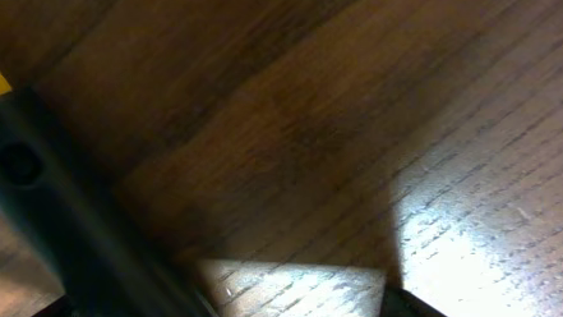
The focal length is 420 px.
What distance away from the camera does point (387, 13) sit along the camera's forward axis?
2.89 inches

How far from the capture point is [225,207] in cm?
8.6

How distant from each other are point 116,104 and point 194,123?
0.61 inches

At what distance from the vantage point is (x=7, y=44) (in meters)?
0.071

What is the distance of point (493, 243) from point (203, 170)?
0.206 ft

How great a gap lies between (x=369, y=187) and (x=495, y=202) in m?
0.026

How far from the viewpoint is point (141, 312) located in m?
0.076

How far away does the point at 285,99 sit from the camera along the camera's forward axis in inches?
3.07

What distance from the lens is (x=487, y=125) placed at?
8.2cm

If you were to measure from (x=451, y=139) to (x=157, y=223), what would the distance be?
0.061m

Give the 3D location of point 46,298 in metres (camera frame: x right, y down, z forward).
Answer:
(-0.058, 0.034, 0.094)

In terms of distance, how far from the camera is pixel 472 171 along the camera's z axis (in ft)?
0.281

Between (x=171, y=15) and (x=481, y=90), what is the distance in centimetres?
5.7

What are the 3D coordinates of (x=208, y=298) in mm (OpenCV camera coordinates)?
(-17, 33, 96)

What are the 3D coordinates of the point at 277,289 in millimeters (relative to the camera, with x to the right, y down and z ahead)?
(-1, 30, 95)

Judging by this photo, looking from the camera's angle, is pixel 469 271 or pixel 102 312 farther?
pixel 469 271

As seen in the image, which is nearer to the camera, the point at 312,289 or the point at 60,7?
the point at 60,7

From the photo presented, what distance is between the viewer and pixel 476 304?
99 millimetres

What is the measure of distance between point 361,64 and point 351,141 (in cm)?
1.4

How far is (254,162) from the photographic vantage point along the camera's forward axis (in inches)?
3.25

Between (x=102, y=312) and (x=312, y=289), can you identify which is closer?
(x=102, y=312)
